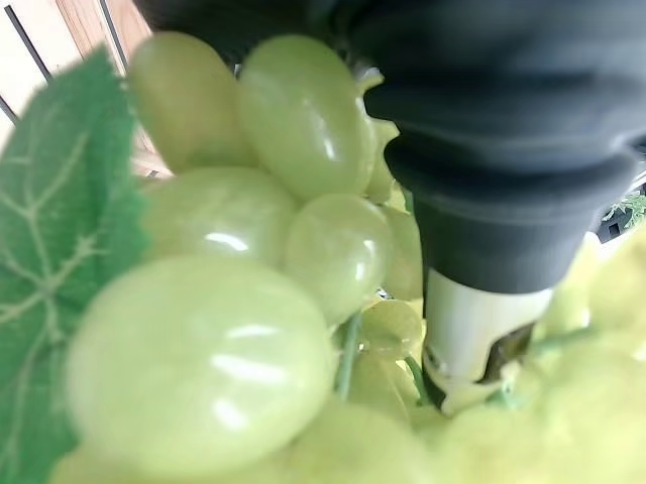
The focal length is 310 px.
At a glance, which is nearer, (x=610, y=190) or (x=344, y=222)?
(x=610, y=190)

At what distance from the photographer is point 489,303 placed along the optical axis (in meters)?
0.07

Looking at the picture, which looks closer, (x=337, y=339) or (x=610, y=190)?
(x=610, y=190)

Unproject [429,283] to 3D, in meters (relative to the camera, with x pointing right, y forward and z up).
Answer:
(0.026, 0.081, -0.006)

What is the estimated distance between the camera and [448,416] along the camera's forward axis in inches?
3.24

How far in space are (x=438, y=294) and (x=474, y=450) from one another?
0.04m

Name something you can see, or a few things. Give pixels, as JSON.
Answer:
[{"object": "grapes", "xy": [202, 354]}]

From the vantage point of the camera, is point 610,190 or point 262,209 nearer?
point 610,190

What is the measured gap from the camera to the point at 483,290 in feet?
0.23

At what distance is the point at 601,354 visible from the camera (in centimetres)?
7.9

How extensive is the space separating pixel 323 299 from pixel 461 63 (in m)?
0.05

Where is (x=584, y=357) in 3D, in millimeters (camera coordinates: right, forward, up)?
(64, 79, -24)

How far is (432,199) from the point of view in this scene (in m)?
0.06

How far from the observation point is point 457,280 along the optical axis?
0.07m

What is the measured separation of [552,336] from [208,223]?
0.299 ft

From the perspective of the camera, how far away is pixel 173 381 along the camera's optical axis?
0.132ft

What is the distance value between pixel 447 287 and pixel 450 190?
26mm

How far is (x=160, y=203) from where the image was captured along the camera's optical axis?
64mm
